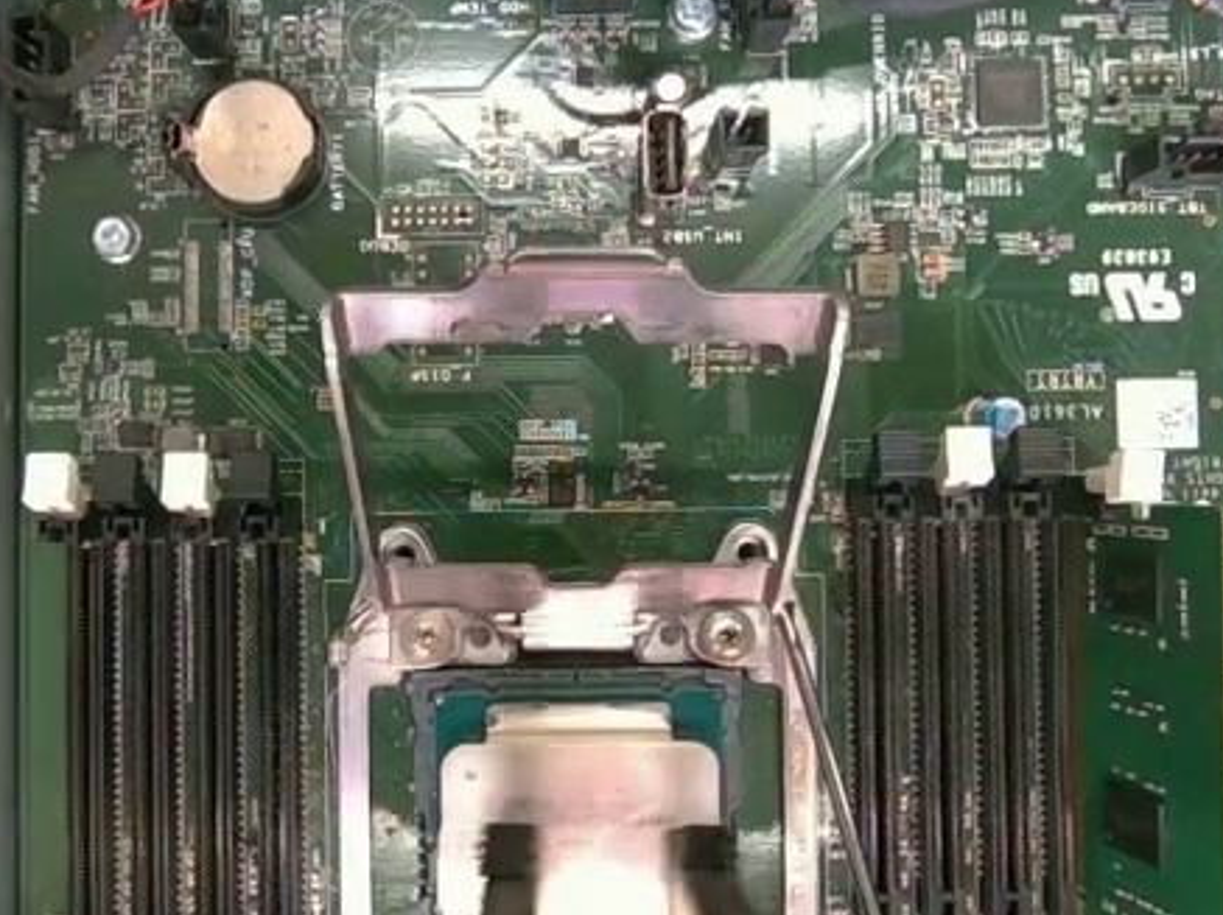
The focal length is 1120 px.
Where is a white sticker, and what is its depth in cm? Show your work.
Pixel: (1154, 407)
Edge pixels: (1115, 414), (1199, 414)
Span in pixels = 1199 - 1115 = 84 px
Real span ≈ 1.4 cm
Depth = focal length × real span / span in pixels = 1120 × 1.4 / 84 = 18.7 cm
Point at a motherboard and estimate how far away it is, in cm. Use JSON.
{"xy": [552, 362], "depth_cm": 17.9}
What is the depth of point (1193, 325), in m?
0.178
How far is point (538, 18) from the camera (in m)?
0.182
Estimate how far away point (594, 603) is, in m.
0.172
